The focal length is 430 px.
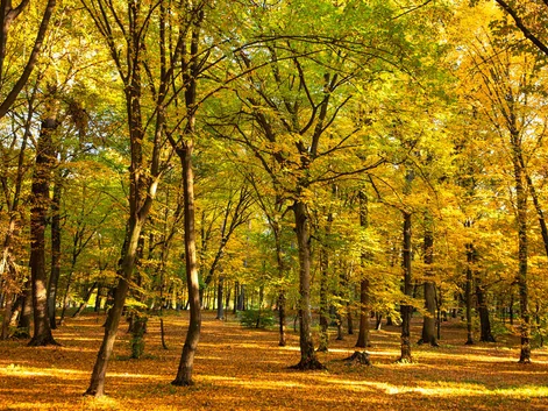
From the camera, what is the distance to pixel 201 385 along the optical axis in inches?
406

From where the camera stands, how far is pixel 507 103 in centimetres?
1802

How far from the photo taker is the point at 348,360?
51.7 feet

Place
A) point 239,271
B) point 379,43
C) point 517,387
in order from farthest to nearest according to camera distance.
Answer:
point 239,271
point 517,387
point 379,43

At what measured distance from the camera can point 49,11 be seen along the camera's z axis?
615 cm

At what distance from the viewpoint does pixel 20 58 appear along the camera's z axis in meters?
12.6

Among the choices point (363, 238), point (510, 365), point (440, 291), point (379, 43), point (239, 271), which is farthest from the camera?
point (440, 291)

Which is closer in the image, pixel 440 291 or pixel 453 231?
pixel 453 231

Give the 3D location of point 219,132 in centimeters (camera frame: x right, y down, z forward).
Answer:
(-192, -256, 1488)

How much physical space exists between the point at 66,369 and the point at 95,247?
75.8 ft

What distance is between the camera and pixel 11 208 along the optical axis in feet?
39.0

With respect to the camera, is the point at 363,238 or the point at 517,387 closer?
the point at 517,387

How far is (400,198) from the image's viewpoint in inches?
563

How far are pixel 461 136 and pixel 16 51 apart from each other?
17280 mm

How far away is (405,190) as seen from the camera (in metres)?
19.4

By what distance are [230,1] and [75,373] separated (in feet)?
33.4

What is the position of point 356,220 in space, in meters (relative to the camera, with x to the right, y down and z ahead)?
(4.11, 0.76, 21.54)

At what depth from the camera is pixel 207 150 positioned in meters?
12.1

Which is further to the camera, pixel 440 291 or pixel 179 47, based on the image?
pixel 440 291

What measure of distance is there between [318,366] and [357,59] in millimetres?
9281

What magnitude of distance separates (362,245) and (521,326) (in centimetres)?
897

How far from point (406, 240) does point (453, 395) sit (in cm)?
790

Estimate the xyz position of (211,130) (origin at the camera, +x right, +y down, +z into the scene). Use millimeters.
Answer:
(-2071, -2446, 13955)
